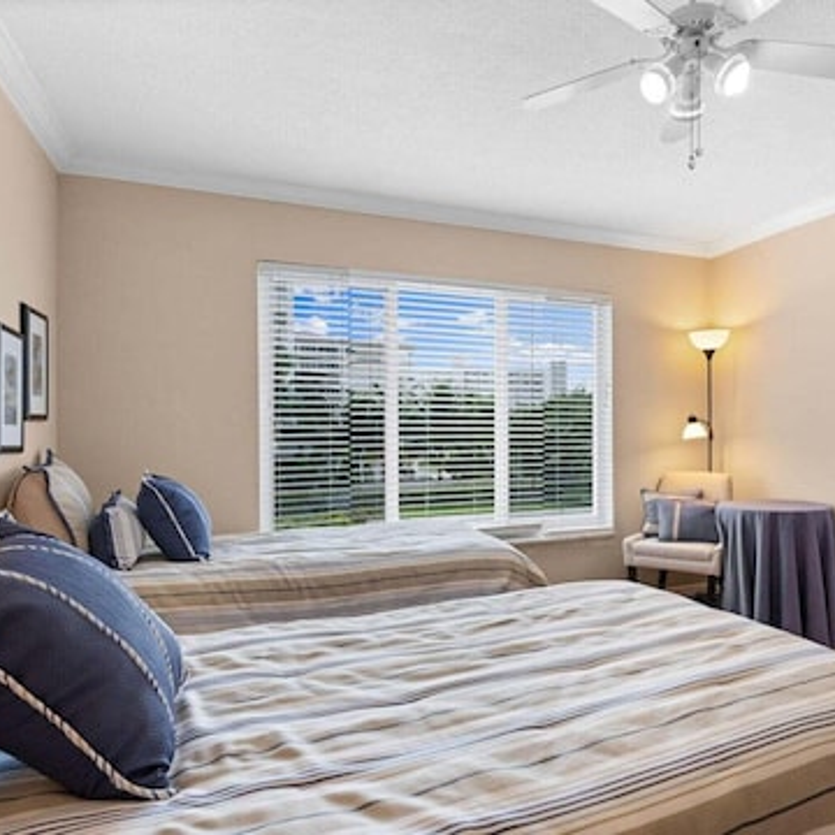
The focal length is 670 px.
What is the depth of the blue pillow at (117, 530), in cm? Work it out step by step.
Edges: (133, 501), (93, 556)
Actual span ≈ 25.8 cm
Apparent span = sqrt((133 - 93)^2 + (556 - 501)^2) = 68 px
Distance = focal length * actual span / apparent span = 670 * 25.8 / 68 = 254.2 cm
